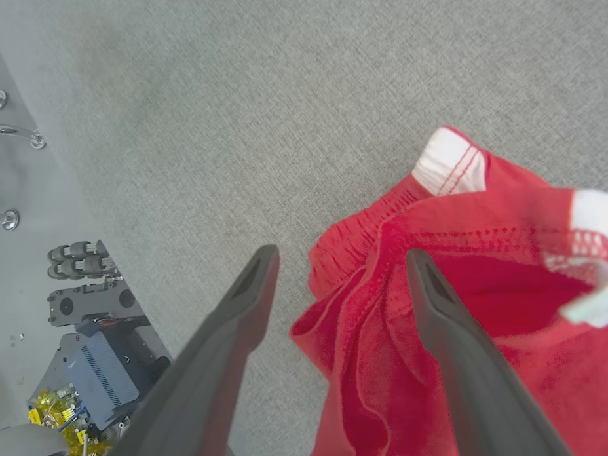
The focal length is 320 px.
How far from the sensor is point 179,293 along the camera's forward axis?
0.203m

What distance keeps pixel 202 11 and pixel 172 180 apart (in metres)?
0.105

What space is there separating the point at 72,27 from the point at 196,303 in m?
0.223

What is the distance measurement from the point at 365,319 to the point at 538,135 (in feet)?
0.373

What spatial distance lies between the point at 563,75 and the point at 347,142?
10.4 cm

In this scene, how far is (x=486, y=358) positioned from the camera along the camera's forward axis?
65 mm

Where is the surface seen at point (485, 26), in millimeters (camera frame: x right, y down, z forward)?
(88, -98, 147)

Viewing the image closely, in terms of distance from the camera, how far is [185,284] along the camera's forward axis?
7.92 inches

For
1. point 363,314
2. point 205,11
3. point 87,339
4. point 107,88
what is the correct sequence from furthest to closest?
point 87,339, point 107,88, point 205,11, point 363,314

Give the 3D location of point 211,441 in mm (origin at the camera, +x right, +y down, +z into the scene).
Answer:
(-18, 41, 62)

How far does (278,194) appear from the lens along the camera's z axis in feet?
0.576

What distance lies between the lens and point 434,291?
8.5 cm

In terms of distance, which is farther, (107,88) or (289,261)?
(107,88)

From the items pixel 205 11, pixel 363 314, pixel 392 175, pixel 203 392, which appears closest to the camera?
pixel 203 392

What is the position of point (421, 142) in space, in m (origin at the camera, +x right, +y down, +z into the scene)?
(0.057, -0.041, 0.152)

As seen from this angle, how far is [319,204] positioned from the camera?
0.167 m

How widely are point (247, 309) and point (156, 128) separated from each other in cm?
17.0

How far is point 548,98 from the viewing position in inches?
5.38

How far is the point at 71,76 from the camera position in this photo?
24.0 centimetres

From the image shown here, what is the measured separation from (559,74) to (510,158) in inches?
1.79

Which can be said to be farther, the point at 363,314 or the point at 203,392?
the point at 363,314

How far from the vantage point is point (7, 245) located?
32.03 inches

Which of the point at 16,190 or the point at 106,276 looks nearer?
the point at 106,276
